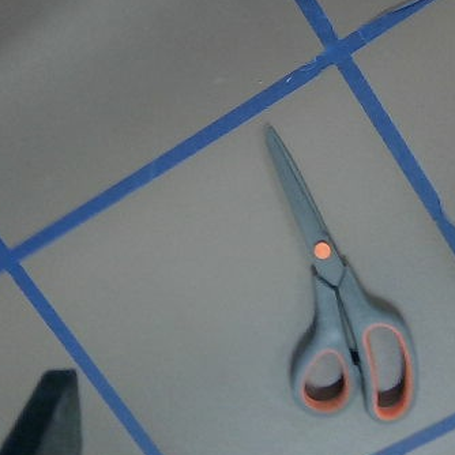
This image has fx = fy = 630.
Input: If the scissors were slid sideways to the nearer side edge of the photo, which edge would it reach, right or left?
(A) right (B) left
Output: A
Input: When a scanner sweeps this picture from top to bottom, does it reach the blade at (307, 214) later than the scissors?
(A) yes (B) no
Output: B
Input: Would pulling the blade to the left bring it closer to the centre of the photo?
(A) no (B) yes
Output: B
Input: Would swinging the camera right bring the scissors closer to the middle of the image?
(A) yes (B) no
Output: A
